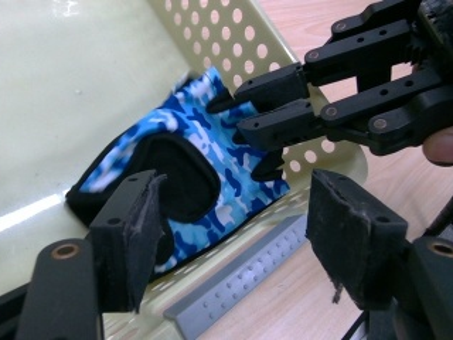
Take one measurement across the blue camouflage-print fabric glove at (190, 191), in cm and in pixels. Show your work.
Real size ≈ 8.1 cm
Endpoints: (135, 125), (226, 235)
Size in pixels = √((226 − 135)² + (235 − 125)²) = 143 px
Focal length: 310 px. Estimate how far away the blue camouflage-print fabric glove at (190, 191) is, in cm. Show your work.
Distance = focal length × real size / size in pixels = 310 × 8.1 / 143 = 17.6 cm
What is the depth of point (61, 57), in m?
0.218
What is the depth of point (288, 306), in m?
0.216
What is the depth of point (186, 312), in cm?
10.9
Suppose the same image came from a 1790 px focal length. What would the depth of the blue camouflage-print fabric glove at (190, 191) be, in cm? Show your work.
Distance = focal length × real size / size in pixels = 1790 × 8.1 / 143 = 101.4 cm
